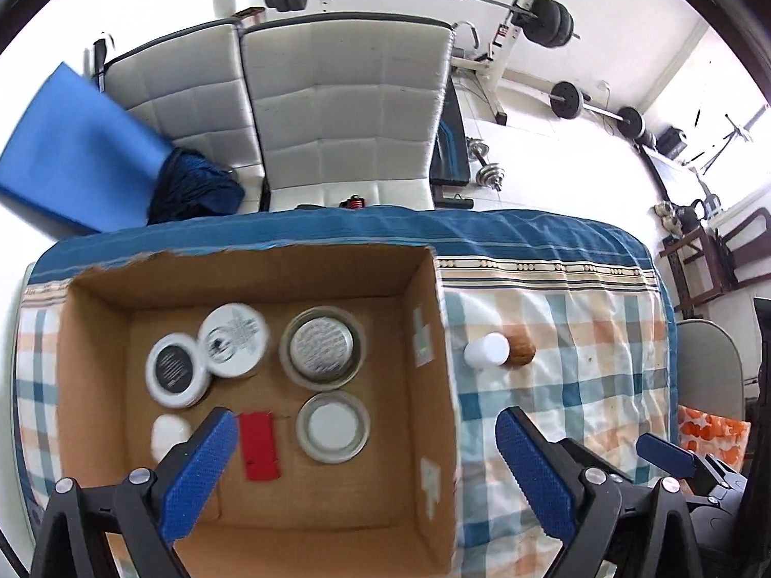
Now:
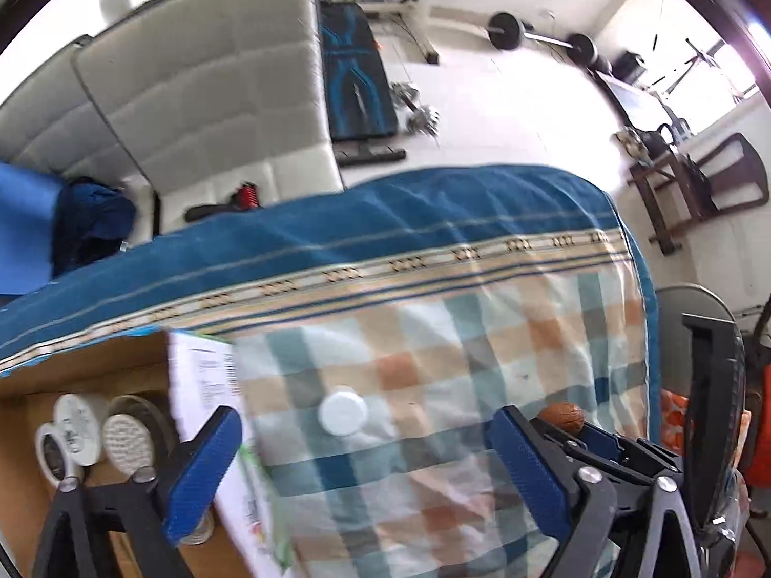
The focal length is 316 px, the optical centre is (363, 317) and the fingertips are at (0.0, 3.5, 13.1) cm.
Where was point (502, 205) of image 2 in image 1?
[581, 241]
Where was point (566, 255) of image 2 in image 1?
[618, 281]
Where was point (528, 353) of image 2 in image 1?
[592, 343]
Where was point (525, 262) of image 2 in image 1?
[594, 280]
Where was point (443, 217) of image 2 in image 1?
[548, 241]
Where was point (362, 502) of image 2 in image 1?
[482, 435]
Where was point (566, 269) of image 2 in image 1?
[618, 290]
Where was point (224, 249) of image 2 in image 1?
[403, 228]
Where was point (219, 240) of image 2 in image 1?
[400, 221]
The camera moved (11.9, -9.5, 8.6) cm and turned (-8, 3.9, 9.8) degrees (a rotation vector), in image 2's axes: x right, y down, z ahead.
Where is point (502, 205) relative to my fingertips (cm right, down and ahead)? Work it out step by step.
In image 1: (581, 241)
Lens distortion: too large to triangulate
Depth ≈ 25.4 cm
Right of the camera ≈ 12.6 cm
Down from the camera ≈ -10.2 cm
Offset = (right, down, depth) − fingertips = (12.6, -10.2, 25.4) − (0.0, 3.5, 13.1) = (12.6, -13.7, 12.3) cm
Between the fingers? no
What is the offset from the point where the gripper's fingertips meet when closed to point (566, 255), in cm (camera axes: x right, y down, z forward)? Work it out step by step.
In image 1: (618, 281)
Lens distortion: too large to triangulate
Depth ≈ 25.1 cm
Right of the camera ≈ 19.3 cm
Down from the camera ≈ -5.8 cm
Offset = (right, down, depth) − fingertips = (19.3, -5.8, 25.1) − (0.0, 3.5, 13.1) = (19.3, -9.3, 12.0) cm
Between the fingers? no
